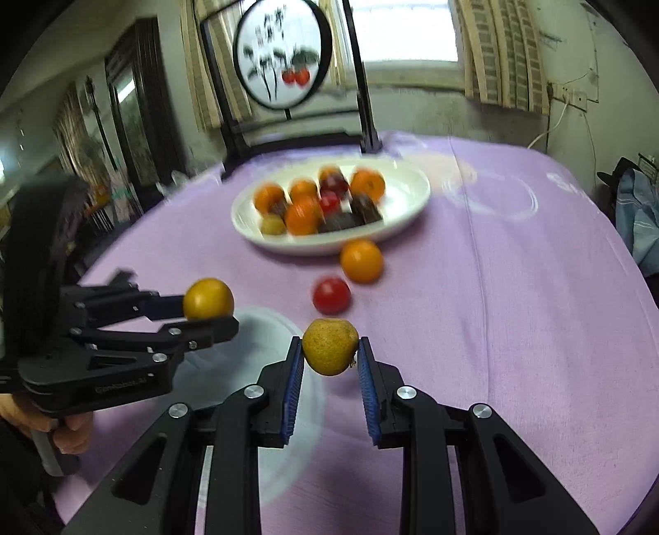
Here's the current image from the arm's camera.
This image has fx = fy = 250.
Find the distance between the surface at [217, 314] and the camera.
The depth is 15.0 cm.
Please report the distance between the lens and the surface at [422, 129].
90.1 cm from the camera.
closer to camera: the surface at [282, 482] or the surface at [508, 127]?
It looks like the surface at [282, 482] is nearer.
